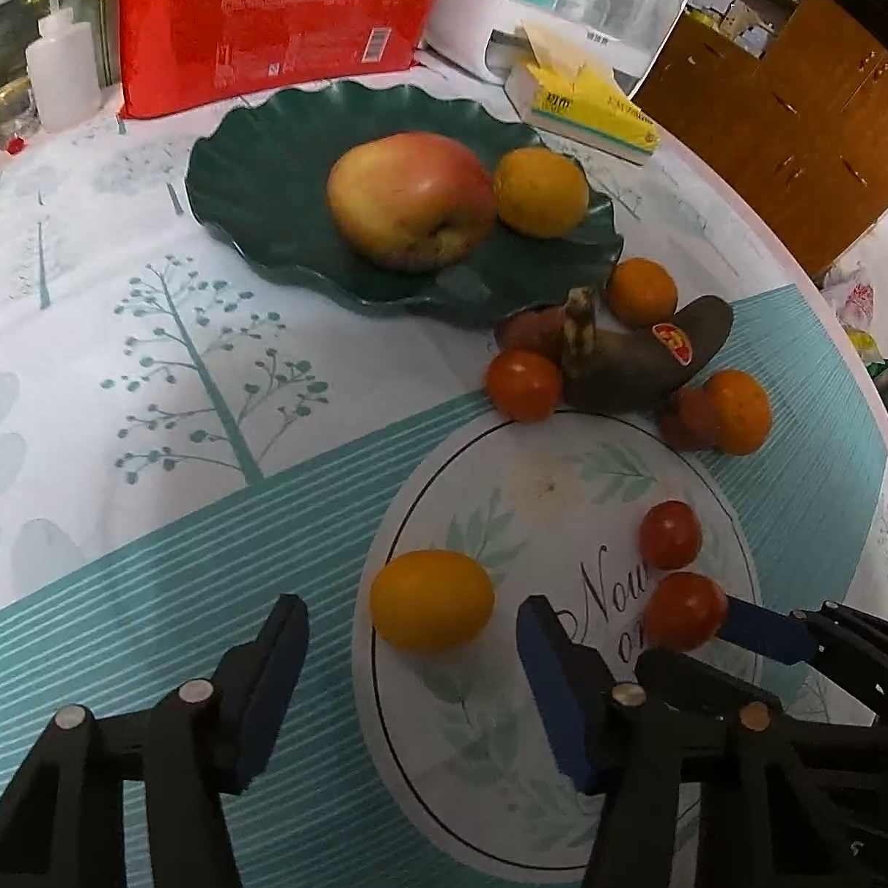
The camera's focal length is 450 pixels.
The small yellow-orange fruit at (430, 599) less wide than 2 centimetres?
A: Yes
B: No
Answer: B
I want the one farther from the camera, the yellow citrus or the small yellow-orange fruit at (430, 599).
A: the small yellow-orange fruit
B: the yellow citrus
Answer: B
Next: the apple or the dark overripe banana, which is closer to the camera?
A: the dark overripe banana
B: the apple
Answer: B
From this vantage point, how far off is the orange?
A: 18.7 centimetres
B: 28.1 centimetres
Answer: A
